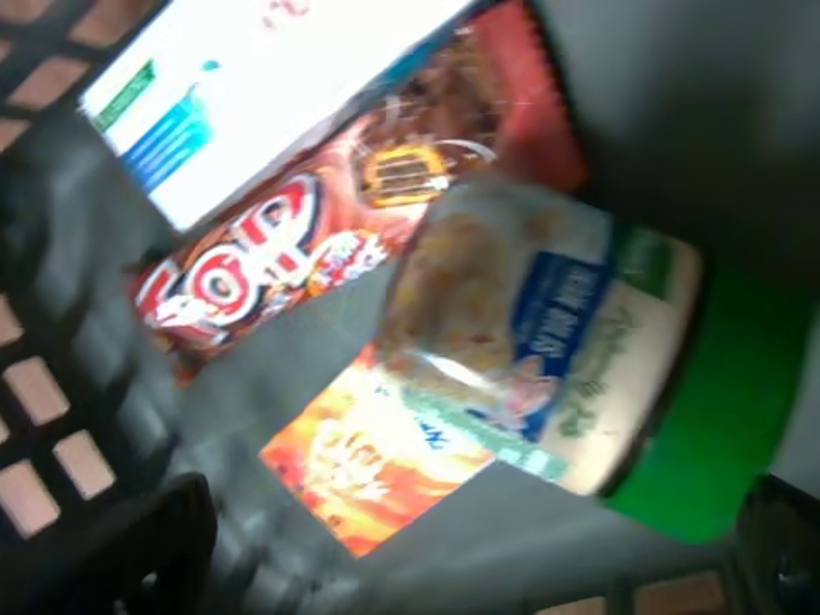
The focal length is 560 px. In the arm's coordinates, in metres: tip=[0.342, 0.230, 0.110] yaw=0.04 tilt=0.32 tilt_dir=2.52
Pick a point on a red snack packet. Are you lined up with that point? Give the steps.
Red snack packet: pixel (289, 231)
Spot straight below the gripper: (492, 448)
Offset right in the image ≈ -0.079 m
Offset up in the image ≈ 0.035 m
Image right, in the arm's axes = (cos(yaw), sin(yaw)) = (cos(0.04), sin(0.04)) = (0.999, 0.040)
Image up, in the arm's axes = (-sin(yaw), cos(yaw)) = (-0.040, 0.999)
Move = offset right * image right + offset up * image up = -0.079 * (0.999, 0.040) + 0.035 * (-0.040, 0.999) = (-0.080, 0.032) m
Target = tip + move = (0.342, 0.230) + (-0.080, 0.032) = (0.262, 0.262) m
Length of the move = sqrt((-0.080)^2 + 0.032^2) = 0.086 m
Lined up (within 0.02 m)? 0.086 >= 0.02, so no
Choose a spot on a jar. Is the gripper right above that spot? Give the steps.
Jar: pixel (544, 344)
Spot straight below the gripper: (492, 448)
Offset right in the image ≈ 0.009 m
Offset up in the image ≈ 0.024 m
Image right, in the arm's axes = (cos(yaw), sin(yaw)) = (cos(0.04), sin(0.04)) = (0.999, 0.040)
Image up, in the arm's axes = (-sin(yaw), cos(yaw)) = (-0.040, 0.999)
Move = offset right * image right + offset up * image up = 0.009 * (0.999, 0.040) + 0.024 * (-0.040, 0.999) = (0.008, 0.024) m
Target = tip + move = (0.342, 0.230) + (0.008, 0.024) = (0.350, 0.254) m
Length of the move = sqrt(0.008^2 + 0.024^2) = 0.025 m
Lined up (within 0.02 m)? 0.025 >= 0.02, so no
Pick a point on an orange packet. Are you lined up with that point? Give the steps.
Orange packet: pixel (368, 456)
Spot straight below the gripper: (492, 448)
Offset right in the image ≈ -0.049 m
Offset up in the image ≈ -0.034 m
Image right, in the arm's axes = (cos(yaw), sin(yaw)) = (cos(0.04), sin(0.04)) = (0.999, 0.040)
Image up, in the arm's axes = (-sin(yaw), cos(yaw)) = (-0.040, 0.999)
Move = offset right * image right + offset up * image up = -0.049 * (0.999, 0.040) + (-0.034) * (-0.040, 0.999) = (-0.048, -0.036) m
Target = tip + move = (0.342, 0.230) + (-0.048, -0.036) = (0.294, 0.194) m
Length of the move = sqrt((-0.048)^2 + (-0.036)^2) = 0.060 m
Lined up (within 0.02 m)? 0.060 >= 0.02, so no
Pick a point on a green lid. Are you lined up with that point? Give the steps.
Green lid: pixel (743, 427)
Spot straight below the gripper: (492, 448)
Offset right in the image ≈ 0.047 m
Offset up in the image ≈ 0.008 m
Image right, in the arm's axes = (cos(yaw), sin(yaw)) = (cos(0.04), sin(0.04)) = (0.999, 0.040)
Image up, in the arm's axes = (-sin(yaw), cos(yaw)) = (-0.040, 0.999)
Move = offset right * image right + offset up * image up = 0.047 * (0.999, 0.040) + 0.008 * (-0.040, 0.999) = (0.047, 0.010) m
Target = tip + move = (0.342, 0.230) + (0.047, 0.010) = (0.389, 0.240) m
Length of the move = sqrt(0.047^2 + 0.010^2) = 0.048 m
Lined up (within 0.02 m)? 0.048 >= 0.02, so no
